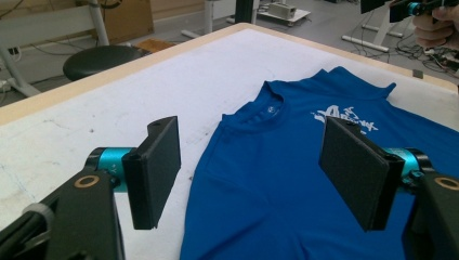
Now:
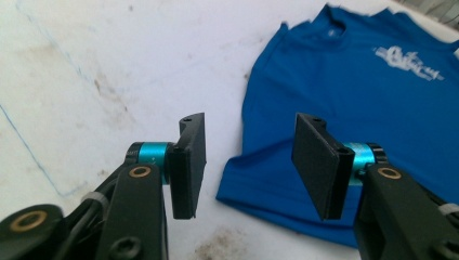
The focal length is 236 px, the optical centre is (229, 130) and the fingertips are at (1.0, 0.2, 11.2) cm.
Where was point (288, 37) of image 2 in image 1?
[228, 126]
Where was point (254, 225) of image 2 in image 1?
out of view
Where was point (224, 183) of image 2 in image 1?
out of view
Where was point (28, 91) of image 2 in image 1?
out of view
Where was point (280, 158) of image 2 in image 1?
out of view
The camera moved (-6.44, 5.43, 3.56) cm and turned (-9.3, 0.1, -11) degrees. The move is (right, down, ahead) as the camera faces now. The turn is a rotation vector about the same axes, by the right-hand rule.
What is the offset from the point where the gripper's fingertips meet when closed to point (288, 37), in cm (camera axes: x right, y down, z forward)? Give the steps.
Match in image 1: (228, 126)
Lens distortion: small
With the camera's turn undone = (228, 126) rotated by (9.3, -0.1, 11) degrees = (232, 87)
Parallax in x = 232 − 288 = -56 px
Pixels from centre = 232 − 229 = 3 px
Depth = (focal length × move right − pixels from centre × move ahead) ÷ parallax = (236 × (-6.44) − 3 × 3.56) ÷ (-56) = (-1519.84 − 10.68) ÷ (-56) = -1530.52 ÷ (-56) = 27.3 cm
Right of the camera = (x − centre x) × depth ÷ focal length = (288 − 229) × 27.3 ÷ 236 = 6.8 cm
Down from the camera = (y − centre y) × depth ÷ focal length = (37 − 130) × 27.3 ÷ 236 = -10.8 cm
Offset = (right, down, depth) − fingertips = (6.8, -10.8, 27.3) − (1.0, 0.2, 11.2) = (5.8, -11.0, 16.1) cm
Would the fingertips close on that exact spot? no
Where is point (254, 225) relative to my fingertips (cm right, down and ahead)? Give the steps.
Match in image 1: out of view, so can't triangulate
Depth ≈ 14.1 cm
Right of the camera = (x − centre x) × depth ÷ focal length = (254 − 229) × 14.1 ÷ 236 = 1.5 cm
Down from the camera = (y − centre y) × depth ÷ focal length = (225 − 130) × 14.1 ÷ 236 = 5.7 cm
Offset = (right, down, depth) − fingertips = (1.5, 5.7, 14.1) − (1.0, 0.2, 11.2) = (0.5, 5.5, 2.9) cm
Would the fingertips close on that exact spot? no
